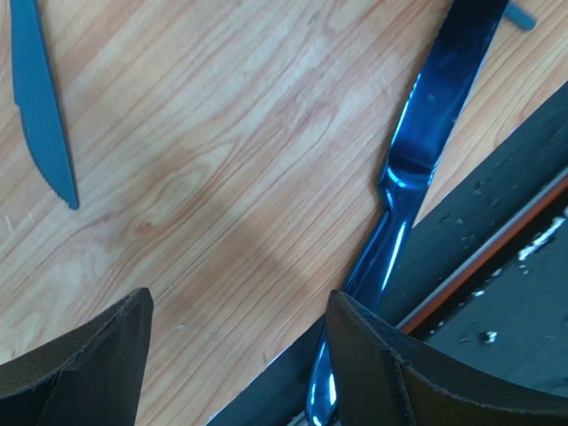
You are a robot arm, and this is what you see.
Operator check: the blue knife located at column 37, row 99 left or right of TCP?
Left.

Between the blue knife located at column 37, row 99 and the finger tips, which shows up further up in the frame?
The blue knife located at column 37, row 99.

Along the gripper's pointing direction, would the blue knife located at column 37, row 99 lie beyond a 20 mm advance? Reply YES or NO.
YES.

